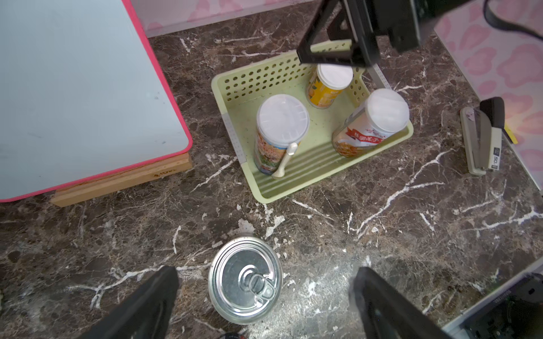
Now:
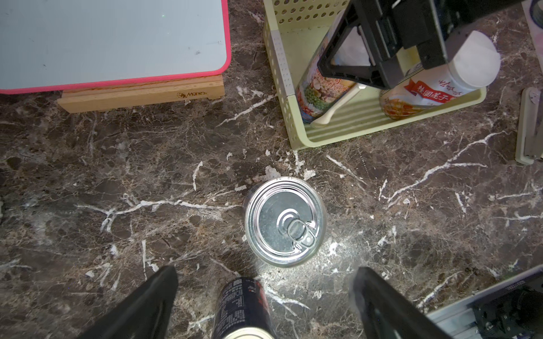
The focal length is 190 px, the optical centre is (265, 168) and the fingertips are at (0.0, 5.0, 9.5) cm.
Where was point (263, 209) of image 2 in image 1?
[225, 270]
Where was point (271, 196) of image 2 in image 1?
[231, 256]
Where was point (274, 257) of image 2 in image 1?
[239, 314]
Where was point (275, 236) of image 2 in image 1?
[238, 293]
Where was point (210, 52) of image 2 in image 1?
[174, 140]
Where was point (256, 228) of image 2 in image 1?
[220, 288]
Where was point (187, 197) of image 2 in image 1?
[169, 262]
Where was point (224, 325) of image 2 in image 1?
out of view
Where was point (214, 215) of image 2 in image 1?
[195, 274]
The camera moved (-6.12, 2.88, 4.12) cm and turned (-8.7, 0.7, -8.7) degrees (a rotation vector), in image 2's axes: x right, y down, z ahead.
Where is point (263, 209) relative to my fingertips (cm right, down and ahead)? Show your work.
Match in image 1: (225, 270)
Lens distortion: small
Corrected for the turn = (225, 270) rotated by (8.7, -0.7, 8.7) degrees = (213, 229)
Parallax in x = 213 - 263 = -50 px
Pixels from centre = 213 - 265 = -52 px
Depth = (focal length * move right - pixels from centre * move ahead) / parallax = (190 * (-6.12) - (-52) * 4.12) / (-50) = (-1162.8 - (-214.24)) / (-50) = -948.56 / (-50) = 19.0 cm
Right of the camera ~ -0.2 cm
Down from the camera ~ 3.8 cm
From the fingertips = (right, down, depth) - fingertips = (-0.2, 3.8, 19.0) - (0.0, 5.0, 9.5) = (-0.2, -1.2, 9.5) cm
If I closed now, would that point be between the fingertips? no
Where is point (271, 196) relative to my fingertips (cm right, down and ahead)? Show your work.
Match in image 1: (231, 256)
Lens distortion: small
Corrected for the turn = (231, 256) rotated by (8.7, -0.7, 8.7) degrees = (220, 217)
Parallax in x = 220 - 271 = -51 px
Pixels from centre = 220 - 265 = -45 px
Depth = (focal length * move right - pixels from centre * move ahead) / parallax = (190 * (-6.12) - (-45) * 4.12) / (-51) = (-1162.8 - (-185.4)) / (-51) = -977.4 / (-51) = 19.2 cm
Right of the camera ~ 0.6 cm
Down from the camera ~ 2.6 cm
From the fingertips = (right, down, depth) - fingertips = (0.6, 2.6, 19.2) - (0.0, 5.0, 9.5) = (0.6, -2.4, 9.7) cm
If I closed now, would that point be between the fingertips? no
